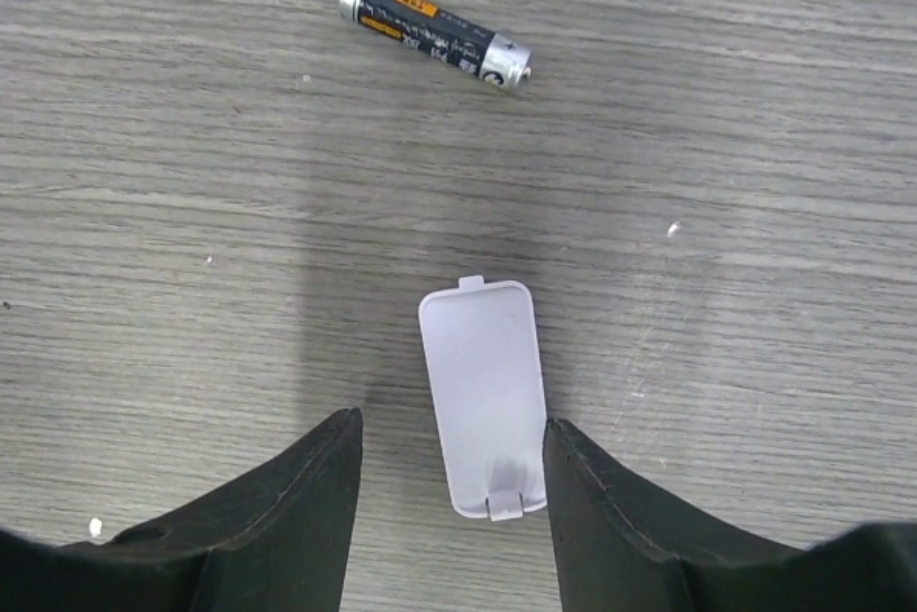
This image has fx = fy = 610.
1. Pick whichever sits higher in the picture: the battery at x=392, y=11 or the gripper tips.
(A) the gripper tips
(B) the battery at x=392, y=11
(B)
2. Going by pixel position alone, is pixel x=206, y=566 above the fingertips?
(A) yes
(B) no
(B)
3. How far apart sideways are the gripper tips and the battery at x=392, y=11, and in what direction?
left: 1.2 cm
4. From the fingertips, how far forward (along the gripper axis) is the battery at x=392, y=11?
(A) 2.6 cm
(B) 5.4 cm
(B)
